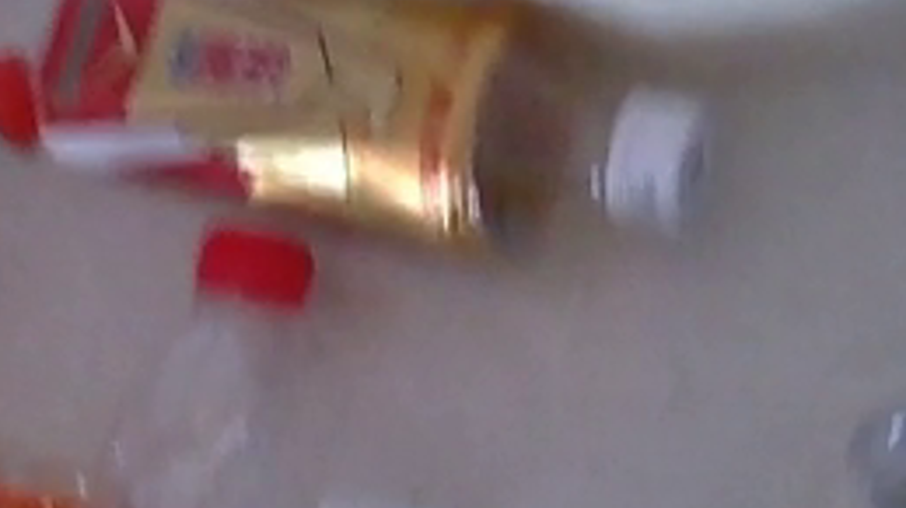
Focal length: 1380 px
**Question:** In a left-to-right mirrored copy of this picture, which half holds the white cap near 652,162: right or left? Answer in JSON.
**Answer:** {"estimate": "left"}

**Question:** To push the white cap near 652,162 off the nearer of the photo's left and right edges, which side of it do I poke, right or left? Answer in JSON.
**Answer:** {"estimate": "left"}

